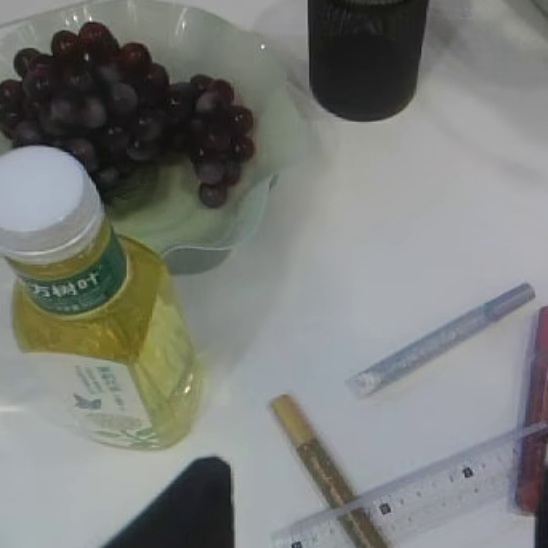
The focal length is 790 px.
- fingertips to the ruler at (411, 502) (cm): 32.6
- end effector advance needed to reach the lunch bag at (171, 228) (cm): lunch bag not found
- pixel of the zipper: no zipper in view
